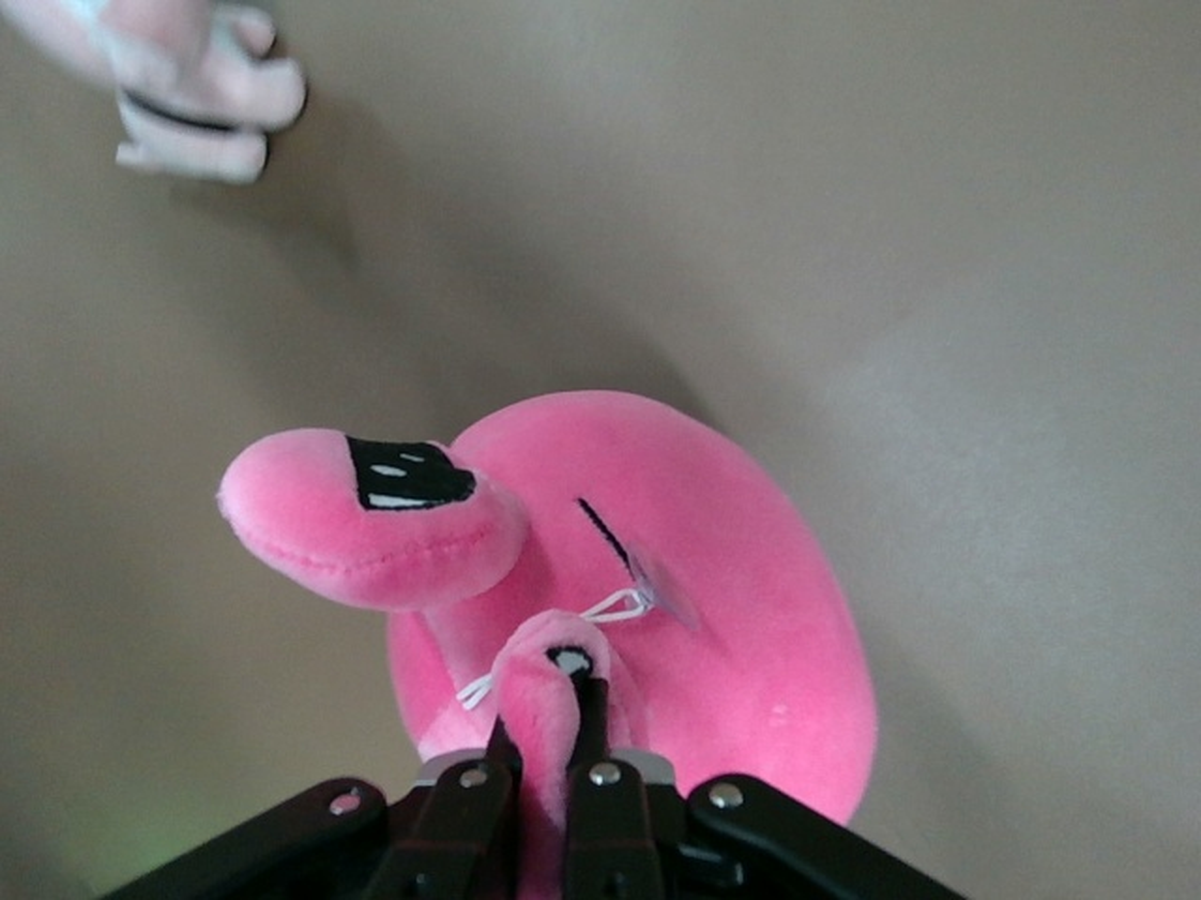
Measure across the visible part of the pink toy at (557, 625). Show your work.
Actual span ≈ 12.0 cm
Edges: (414, 739), (757, 467)
Apparent span = √((757 − 414)² + (739 − 467)²) = 438 px
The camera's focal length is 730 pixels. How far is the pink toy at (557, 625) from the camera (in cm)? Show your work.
Distance from the camera = focal length × actual span ÷ apparent span = 730 × 12.0 ÷ 438 = 20.0 cm
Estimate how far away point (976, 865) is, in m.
0.41
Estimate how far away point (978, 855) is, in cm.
41.1
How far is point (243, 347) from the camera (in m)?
0.54
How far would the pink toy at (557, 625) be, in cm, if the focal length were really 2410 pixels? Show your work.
Distance from the camera = focal length × actual span ÷ apparent span = 2410 × 12.0 ÷ 438 = 66.0 cm
